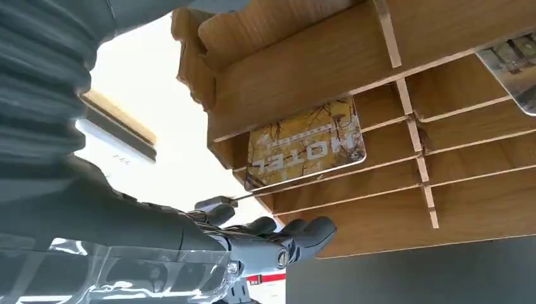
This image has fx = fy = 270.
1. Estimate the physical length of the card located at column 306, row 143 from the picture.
0.053 m.
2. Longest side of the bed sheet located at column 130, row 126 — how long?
Not in this picture.
